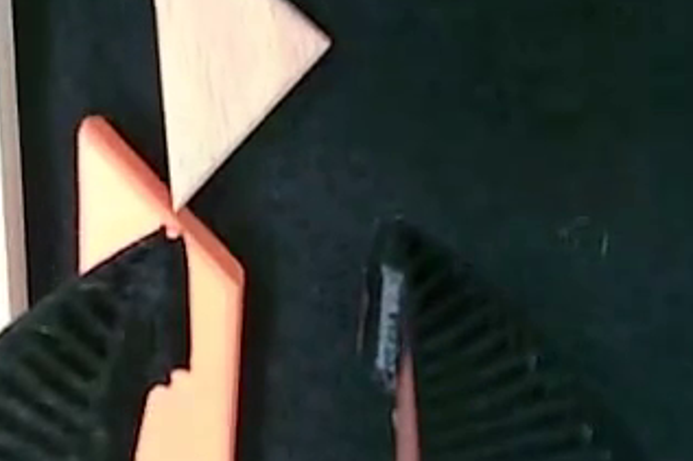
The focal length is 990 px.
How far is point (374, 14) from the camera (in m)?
0.147
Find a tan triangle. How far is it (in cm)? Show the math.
Pixel: (210, 36)
Edge pixels: (157, 45), (320, 30)
Apparent size = √((320 - 157)² + (45 - 30)²) = 164 px
True size ≈ 2.4 cm
Distance = focal length × true size / apparent size = 990 × 2.4 / 164 = 14.5 cm
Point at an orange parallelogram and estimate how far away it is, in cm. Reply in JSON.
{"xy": [189, 389], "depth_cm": 16.1}
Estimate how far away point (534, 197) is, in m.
0.153
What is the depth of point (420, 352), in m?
0.104
